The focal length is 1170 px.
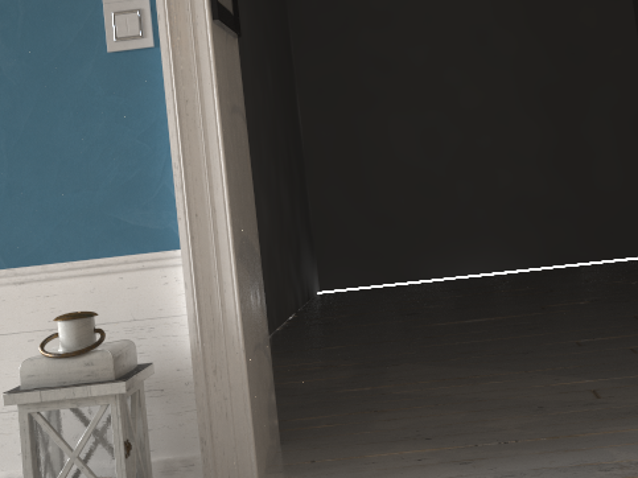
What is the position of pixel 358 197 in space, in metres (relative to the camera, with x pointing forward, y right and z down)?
(9.01, 0.31, -0.32)

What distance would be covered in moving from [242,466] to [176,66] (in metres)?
1.02

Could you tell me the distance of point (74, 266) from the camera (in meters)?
3.05

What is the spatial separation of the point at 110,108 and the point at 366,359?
7.37 feet

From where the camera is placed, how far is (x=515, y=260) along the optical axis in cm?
891

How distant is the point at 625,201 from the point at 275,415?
5.98 m

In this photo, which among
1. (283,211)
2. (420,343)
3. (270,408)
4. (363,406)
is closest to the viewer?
(270,408)

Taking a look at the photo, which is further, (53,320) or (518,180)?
(518,180)

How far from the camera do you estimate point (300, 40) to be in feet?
29.5

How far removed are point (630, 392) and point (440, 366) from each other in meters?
1.09

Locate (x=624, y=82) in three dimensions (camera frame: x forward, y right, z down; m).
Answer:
(8.78, 2.32, -1.18)

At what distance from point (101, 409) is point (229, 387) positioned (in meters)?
0.38

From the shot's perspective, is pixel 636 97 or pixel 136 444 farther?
pixel 636 97

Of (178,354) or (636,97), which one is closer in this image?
(178,354)

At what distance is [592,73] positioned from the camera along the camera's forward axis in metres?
8.79

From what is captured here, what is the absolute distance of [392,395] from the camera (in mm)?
4061

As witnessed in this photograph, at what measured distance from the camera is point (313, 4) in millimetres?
8981

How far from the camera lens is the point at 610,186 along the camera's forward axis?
8.82m

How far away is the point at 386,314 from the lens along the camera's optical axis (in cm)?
675

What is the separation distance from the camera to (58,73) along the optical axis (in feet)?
10.1

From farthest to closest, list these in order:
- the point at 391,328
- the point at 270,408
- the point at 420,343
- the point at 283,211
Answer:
the point at 283,211
the point at 391,328
the point at 420,343
the point at 270,408

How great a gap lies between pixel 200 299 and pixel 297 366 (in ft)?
6.82

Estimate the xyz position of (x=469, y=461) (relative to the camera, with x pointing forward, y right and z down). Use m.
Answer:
(2.97, 0.37, 0.54)
